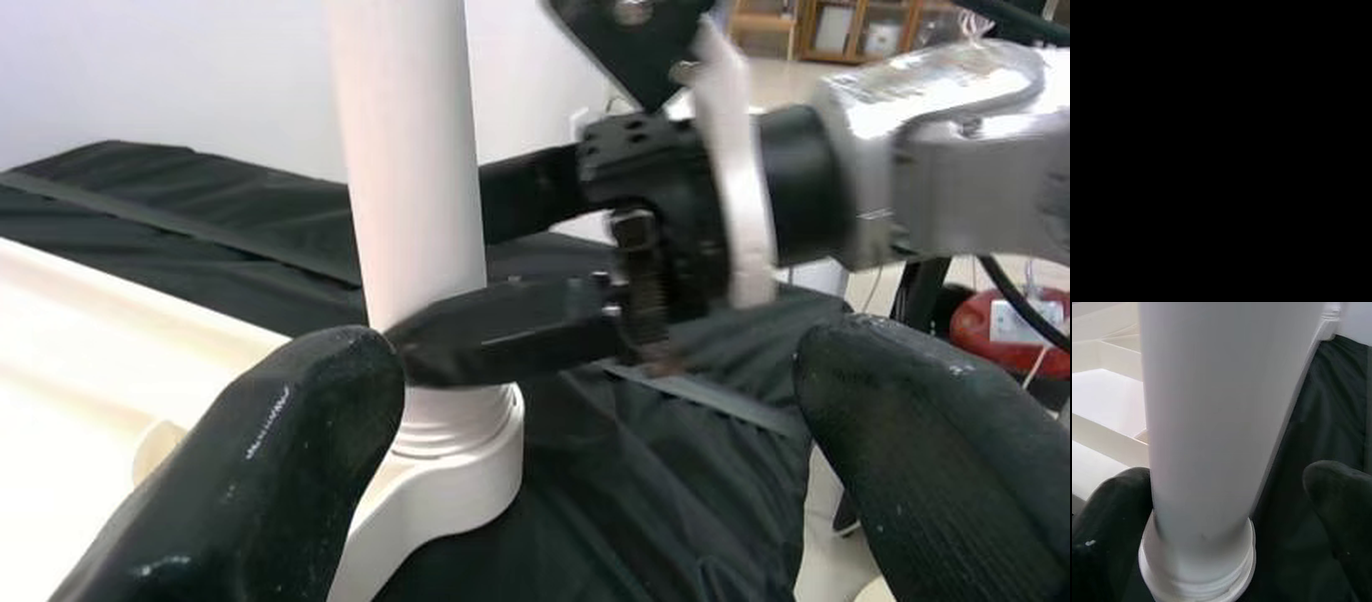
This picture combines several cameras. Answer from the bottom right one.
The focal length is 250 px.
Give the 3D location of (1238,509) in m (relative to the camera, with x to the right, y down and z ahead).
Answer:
(0.005, 0.017, 0.076)

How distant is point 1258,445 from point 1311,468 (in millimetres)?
40

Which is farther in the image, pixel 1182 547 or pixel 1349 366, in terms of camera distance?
pixel 1349 366

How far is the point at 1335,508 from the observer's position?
8.1 cm

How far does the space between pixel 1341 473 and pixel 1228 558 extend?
0.152ft

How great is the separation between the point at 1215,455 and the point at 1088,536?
0.112 feet

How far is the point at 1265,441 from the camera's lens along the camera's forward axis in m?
0.064

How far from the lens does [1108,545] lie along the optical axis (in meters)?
0.059

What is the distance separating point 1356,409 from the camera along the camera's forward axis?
29.4 cm

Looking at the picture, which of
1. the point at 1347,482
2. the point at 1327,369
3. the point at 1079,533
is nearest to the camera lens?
the point at 1079,533

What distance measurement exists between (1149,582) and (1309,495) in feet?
0.216

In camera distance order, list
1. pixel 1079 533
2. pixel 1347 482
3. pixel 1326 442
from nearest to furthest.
pixel 1079 533, pixel 1347 482, pixel 1326 442

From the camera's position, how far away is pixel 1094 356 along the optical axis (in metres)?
0.280

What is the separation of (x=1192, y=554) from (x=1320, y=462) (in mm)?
55

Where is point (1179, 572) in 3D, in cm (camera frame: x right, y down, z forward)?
(-1.5, 4.1, 8.6)

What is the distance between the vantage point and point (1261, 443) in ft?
0.208

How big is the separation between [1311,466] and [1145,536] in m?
0.065

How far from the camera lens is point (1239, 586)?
0.090 meters

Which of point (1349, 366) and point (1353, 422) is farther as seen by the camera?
point (1349, 366)

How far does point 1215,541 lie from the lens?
0.079 metres

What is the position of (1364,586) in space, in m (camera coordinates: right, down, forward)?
(0.036, 0.034, 0.067)

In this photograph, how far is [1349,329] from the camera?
482mm

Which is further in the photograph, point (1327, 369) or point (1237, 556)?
point (1327, 369)
